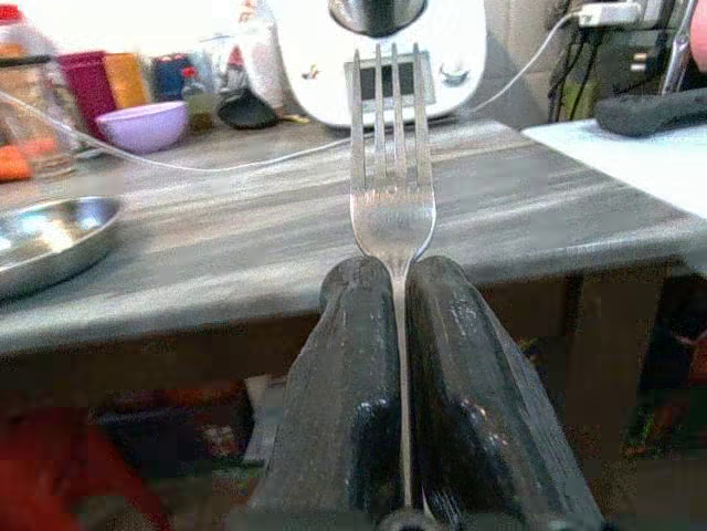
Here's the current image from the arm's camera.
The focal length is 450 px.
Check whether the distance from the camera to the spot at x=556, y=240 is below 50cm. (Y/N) Y
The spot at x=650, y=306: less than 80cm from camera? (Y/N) Y
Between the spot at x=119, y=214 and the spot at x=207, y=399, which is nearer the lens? The spot at x=119, y=214, by the look of it.
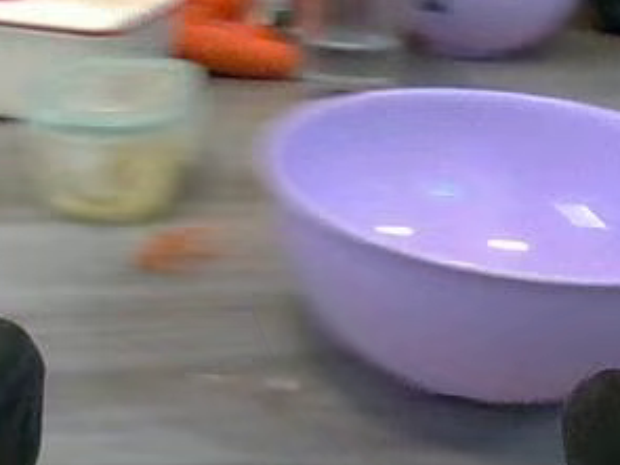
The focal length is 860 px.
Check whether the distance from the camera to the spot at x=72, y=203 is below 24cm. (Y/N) N
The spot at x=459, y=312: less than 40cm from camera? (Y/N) Y
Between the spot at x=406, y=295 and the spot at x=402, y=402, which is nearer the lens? The spot at x=406, y=295, by the look of it.
